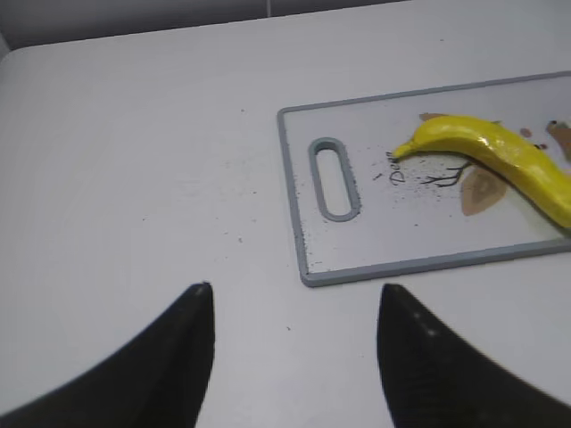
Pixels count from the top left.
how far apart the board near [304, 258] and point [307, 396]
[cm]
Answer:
~11.3cm
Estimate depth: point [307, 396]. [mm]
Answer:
~325mm
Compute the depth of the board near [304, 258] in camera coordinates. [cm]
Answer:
~38.9cm
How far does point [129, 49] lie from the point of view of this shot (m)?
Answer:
~0.606m
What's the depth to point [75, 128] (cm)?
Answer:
~51.4cm
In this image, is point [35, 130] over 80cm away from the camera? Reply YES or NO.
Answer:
NO
